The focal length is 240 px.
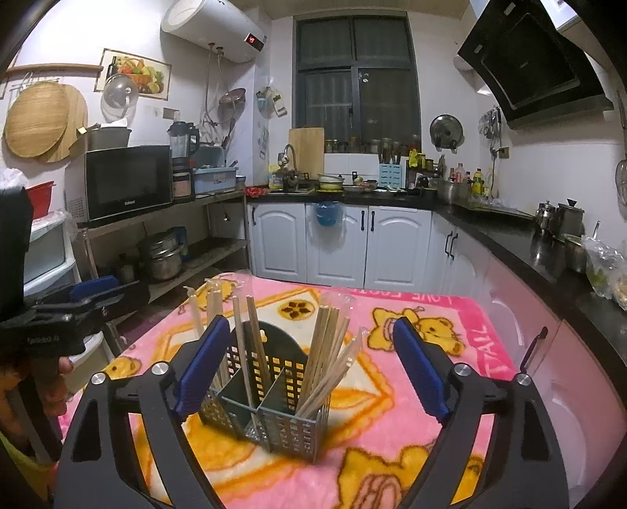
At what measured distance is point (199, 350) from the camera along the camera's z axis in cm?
8.7

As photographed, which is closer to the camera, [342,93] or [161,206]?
[161,206]

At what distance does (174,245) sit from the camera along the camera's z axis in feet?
3.416

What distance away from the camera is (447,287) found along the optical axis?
101.5 centimetres

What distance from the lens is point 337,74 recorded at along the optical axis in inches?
70.77

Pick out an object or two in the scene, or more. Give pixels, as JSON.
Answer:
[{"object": "dark window", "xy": [353, 78]}]

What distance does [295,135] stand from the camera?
192.0 cm

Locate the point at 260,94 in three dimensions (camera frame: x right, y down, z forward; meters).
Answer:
(-0.432, -1.399, 1.689)

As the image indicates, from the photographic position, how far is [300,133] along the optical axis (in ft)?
6.262

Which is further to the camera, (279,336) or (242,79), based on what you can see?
(242,79)

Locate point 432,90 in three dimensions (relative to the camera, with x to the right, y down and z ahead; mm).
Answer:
(1035, -1426, 1497)

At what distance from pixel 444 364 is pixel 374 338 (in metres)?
0.413

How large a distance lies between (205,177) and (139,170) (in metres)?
0.557

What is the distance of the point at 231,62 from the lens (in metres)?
1.510

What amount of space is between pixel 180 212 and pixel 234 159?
0.674 m

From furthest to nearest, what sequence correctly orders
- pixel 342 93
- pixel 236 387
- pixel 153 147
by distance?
1. pixel 342 93
2. pixel 153 147
3. pixel 236 387

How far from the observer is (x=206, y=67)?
1.319m

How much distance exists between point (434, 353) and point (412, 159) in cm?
193.7
